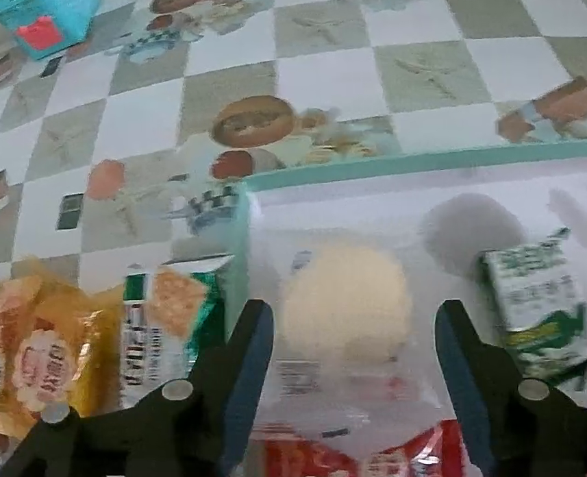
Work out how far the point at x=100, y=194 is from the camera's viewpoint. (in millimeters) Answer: 254 mm.
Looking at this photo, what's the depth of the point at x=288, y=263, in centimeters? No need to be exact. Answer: 21 cm.
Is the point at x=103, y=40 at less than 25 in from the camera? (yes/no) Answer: Yes.
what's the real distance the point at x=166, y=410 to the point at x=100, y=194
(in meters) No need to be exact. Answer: 0.21 m.
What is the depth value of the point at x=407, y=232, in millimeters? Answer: 208 mm.
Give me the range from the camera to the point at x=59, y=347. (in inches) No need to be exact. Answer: 7 in.
